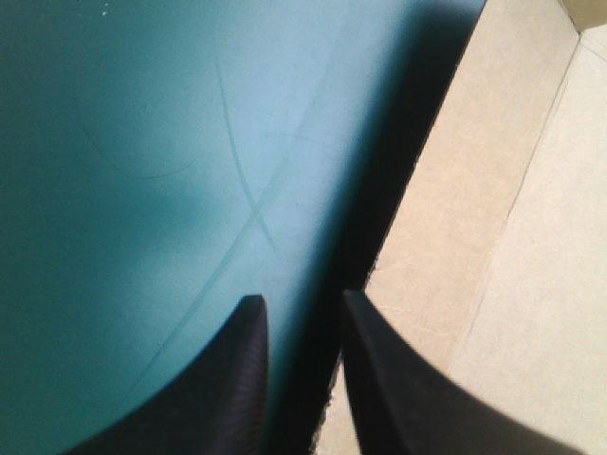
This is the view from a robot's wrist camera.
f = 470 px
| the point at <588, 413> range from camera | 33.0 centimeters |
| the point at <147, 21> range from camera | 20.7 centimeters |
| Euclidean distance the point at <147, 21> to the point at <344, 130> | 10.5 centimeters |
